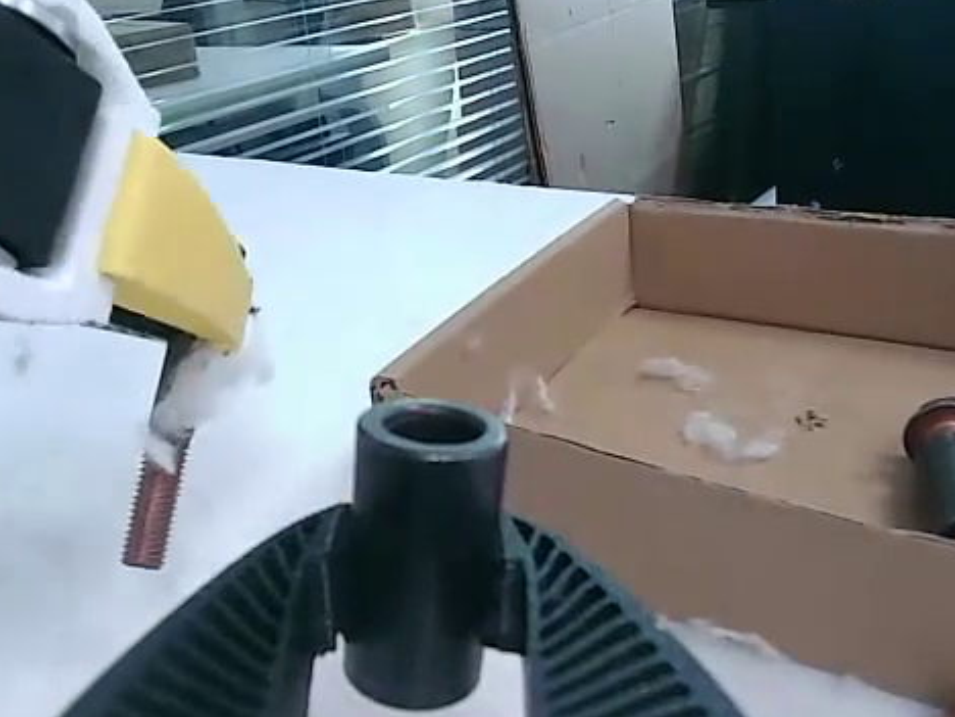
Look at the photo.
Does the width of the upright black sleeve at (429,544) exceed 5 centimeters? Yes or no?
no

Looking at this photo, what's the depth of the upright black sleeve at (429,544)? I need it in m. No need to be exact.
0.12 meters

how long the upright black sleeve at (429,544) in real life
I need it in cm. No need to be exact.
4 centimeters

